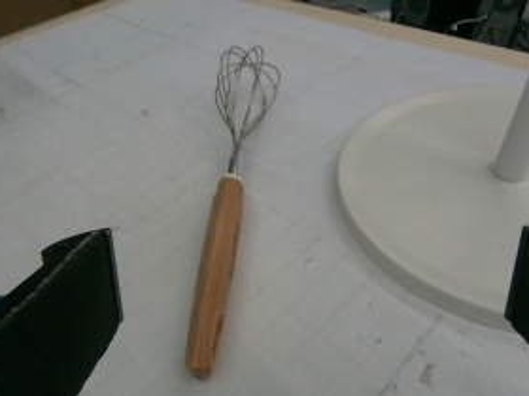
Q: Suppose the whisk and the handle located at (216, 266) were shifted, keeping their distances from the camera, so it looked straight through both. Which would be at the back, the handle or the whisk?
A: the whisk
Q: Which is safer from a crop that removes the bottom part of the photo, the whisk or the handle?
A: the whisk
